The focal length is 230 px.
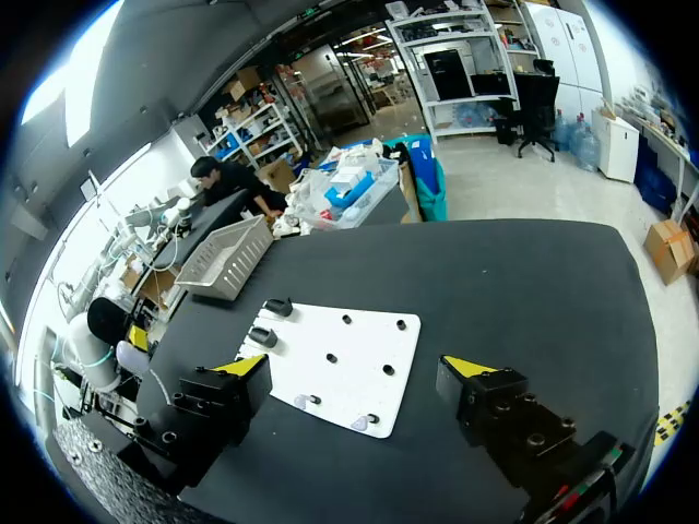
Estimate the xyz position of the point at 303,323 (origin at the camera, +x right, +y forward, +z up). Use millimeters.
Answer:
(-82, 355, -79)

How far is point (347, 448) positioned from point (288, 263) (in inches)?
15.58

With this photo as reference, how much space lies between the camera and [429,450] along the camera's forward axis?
178mm

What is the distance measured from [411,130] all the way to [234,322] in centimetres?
369.9

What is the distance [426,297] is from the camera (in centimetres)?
30.7

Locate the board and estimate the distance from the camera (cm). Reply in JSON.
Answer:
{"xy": [360, 349], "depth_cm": 28.6}

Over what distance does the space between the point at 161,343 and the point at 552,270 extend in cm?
102.0

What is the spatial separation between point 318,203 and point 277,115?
2901mm

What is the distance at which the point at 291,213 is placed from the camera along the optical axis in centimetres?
101.3

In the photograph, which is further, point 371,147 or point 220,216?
point 220,216

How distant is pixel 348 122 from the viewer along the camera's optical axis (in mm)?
4437

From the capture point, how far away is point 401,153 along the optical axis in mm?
1154

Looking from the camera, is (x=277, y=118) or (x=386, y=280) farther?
(x=277, y=118)

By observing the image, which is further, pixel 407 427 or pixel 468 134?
pixel 468 134

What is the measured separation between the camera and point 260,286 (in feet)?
1.615

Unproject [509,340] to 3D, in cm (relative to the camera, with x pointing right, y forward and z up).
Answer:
(18.1, 21.8, -7.7)

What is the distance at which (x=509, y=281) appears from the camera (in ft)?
0.866

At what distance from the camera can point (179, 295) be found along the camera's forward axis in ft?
8.068
